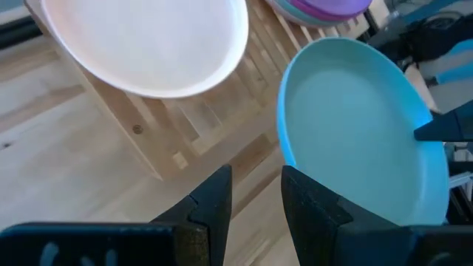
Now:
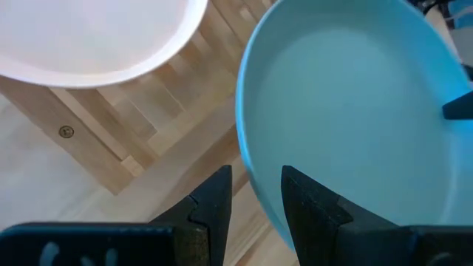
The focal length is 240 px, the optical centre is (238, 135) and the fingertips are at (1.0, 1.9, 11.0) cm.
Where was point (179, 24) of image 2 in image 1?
[224, 59]
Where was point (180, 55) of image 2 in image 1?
[222, 83]
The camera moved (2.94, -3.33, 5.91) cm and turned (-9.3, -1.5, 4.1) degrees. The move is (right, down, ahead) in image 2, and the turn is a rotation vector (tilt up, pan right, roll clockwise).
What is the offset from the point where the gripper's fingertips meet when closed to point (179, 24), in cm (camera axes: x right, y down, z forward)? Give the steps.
Match in image 1: (224, 59)
Lens distortion: small
Without the rotation = (224, 59) rotated by (9.3, 1.5, -4.1) degrees = (222, 15)
Shift in x = 222 - 179 = 43 px
Pixels from centre = 222 - 238 = -16 px
Depth = (focal length * move right - pixels from centre * move ahead) / shift = (240 * 2.94 - (-16) * 5.91) / 43 = (705.6 - (-94.56)) / 43 = 800.16 / 43 = 18.6 cm
Right of the camera = (x - centre x) * depth / focal length = (179 - 238) * 18.6 / 240 = -4.6 cm
Down from the camera = (y - centre y) * depth / focal length = (24 - 135) * 18.6 / 240 = -8.6 cm
Offset = (right, down, depth) - fingertips = (-4.6, -8.6, 18.6) - (1.0, 1.9, 11.0) = (-5.6, -10.5, 7.6) cm
Would the fingertips close on that exact spot? no
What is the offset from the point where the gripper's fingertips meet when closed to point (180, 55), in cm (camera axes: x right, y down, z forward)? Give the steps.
Match in image 1: (222, 83)
Lens distortion: small
Without the rotation = (222, 83) rotated by (9.3, 1.5, -4.1) degrees = (222, 42)
Shift in x = 222 - 180 = 42 px
Pixels from centre = 222 - 238 = -16 px
Depth = (focal length * move right - pixels from centre * move ahead) / shift = (240 * 2.94 - (-16) * 5.91) / 42 = (705.6 - (-94.56)) / 42 = 800.16 / 42 = 19.1 cm
Right of the camera = (x - centre x) * depth / focal length = (180 - 238) * 19.1 / 240 = -4.6 cm
Down from the camera = (y - centre y) * depth / focal length = (55 - 135) * 19.1 / 240 = -6.4 cm
Offset = (right, down, depth) - fingertips = (-4.6, -6.4, 19.1) - (1.0, 1.9, 11.0) = (-5.6, -8.3, 8.1) cm
Would the fingertips close on that exact spot? no
